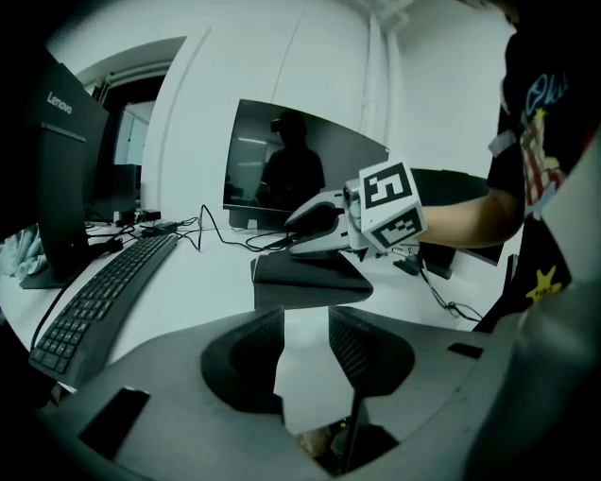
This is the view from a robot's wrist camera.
The vector from the surface at column 346, row 224 to the surface at column 358, row 208 has a length of 0.030 metres.
Of the surface at column 322, row 342 and the surface at column 214, row 209, the shallower in depth is the surface at column 322, row 342.
The distance from the camera to the surface at column 326, row 177 comes out to 0.480 metres.
The distance between the lens and the surface at column 358, row 146 is 0.473 metres.
